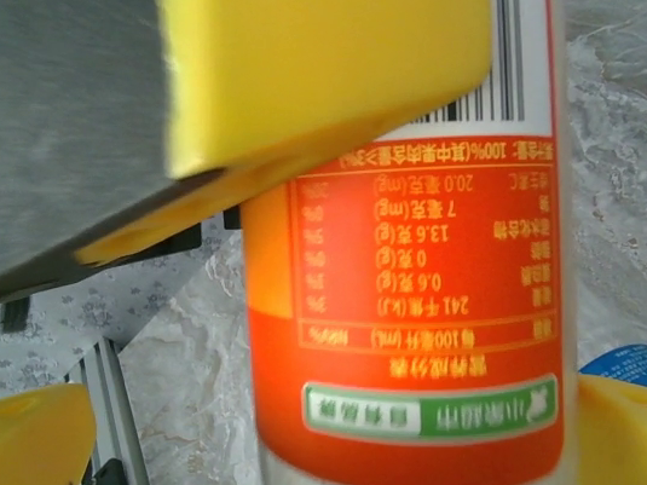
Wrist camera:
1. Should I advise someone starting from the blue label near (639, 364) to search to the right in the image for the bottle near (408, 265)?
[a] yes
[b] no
b
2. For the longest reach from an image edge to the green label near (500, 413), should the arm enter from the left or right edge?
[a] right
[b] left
b
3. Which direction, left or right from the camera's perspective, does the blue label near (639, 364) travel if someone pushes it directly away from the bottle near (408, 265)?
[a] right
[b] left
a
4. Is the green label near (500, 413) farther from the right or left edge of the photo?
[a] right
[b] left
b
